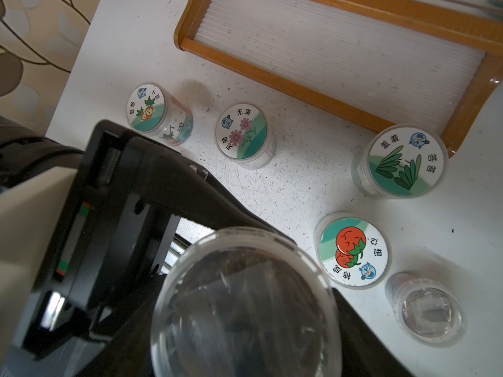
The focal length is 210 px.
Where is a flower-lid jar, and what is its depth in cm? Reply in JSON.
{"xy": [242, 133], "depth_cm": 30.4}
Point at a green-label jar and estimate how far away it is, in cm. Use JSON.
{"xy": [150, 109], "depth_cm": 35.3}
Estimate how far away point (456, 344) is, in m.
0.291
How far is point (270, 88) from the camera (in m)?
0.390
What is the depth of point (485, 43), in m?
0.281
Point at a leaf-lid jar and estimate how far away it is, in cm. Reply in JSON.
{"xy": [405, 161], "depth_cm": 24.7}
